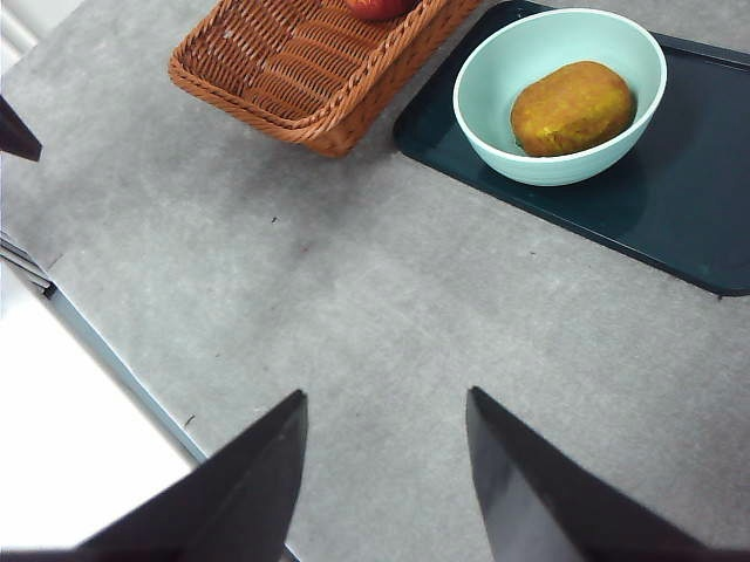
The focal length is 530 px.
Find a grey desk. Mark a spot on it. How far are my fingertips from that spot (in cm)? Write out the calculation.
Where the fingertips would meet: pixel (388, 406), depth ≈ 12.3 cm
Grey desk: pixel (387, 293), depth ≈ 34.8 cm
Ahead = object depth - fingertip depth = 34.8 - 12.3 = 22.5 cm
Right of the fingertips ≈ 0.1 cm
Down from the fingertips ≈ -2.0 cm
Total distance = sqrt(ahead^2 + right^2 + down^2) = sqrt(22.5^2 + 0.1^2 + (-2.0)^2) = 22.6 cm
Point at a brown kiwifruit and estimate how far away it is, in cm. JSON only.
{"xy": [572, 108], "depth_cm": 31.5}
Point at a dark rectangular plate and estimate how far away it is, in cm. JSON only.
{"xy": [656, 211], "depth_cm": 31.8}
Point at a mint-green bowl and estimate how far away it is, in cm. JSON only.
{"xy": [504, 53], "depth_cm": 35.2}
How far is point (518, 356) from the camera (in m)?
0.306
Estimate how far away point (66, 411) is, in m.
0.382
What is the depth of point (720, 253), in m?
0.295
